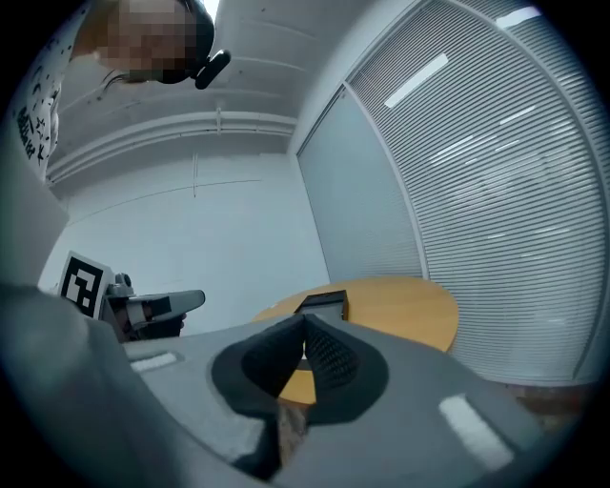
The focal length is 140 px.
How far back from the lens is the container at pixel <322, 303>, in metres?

0.613

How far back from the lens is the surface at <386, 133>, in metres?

0.774

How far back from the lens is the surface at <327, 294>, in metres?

0.683

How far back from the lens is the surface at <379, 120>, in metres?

0.777

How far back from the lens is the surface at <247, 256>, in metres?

1.620

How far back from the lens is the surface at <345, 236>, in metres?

1.355

